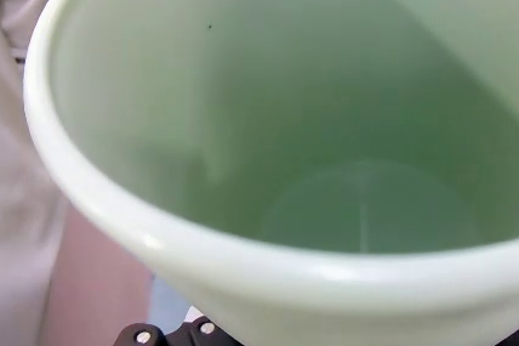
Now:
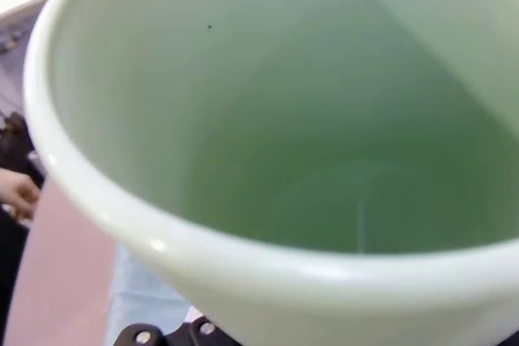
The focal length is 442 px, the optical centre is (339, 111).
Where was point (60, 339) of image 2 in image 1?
[99, 303]
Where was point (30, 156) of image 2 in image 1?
hidden
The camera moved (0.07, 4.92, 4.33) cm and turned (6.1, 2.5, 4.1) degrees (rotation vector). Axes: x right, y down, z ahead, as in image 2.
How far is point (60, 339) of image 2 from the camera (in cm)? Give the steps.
In image 1: (99, 303)
Lens distortion: too large to triangulate
Depth by eye ≈ 28.1 cm
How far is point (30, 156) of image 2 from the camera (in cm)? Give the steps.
In image 1: hidden, so can't triangulate
Depth by eye ≈ 149.7 cm
